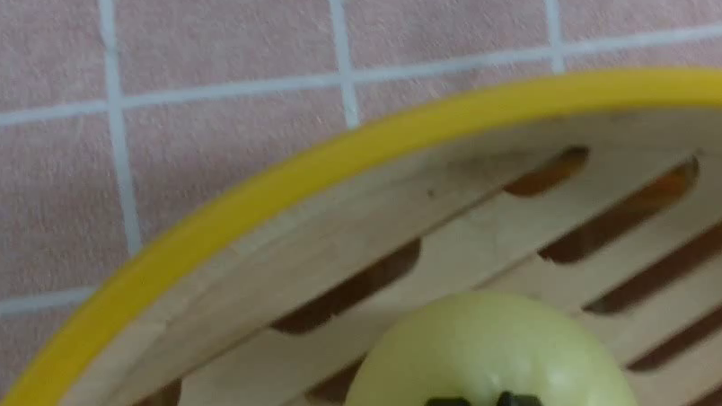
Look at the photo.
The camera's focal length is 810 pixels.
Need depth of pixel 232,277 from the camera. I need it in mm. 144 millimeters
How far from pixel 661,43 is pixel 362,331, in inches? 4 inches
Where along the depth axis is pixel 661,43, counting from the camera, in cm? 18 centimeters
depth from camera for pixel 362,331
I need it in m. 0.15 meters
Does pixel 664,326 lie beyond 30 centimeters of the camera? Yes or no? no
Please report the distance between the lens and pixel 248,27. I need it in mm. 180 millimeters
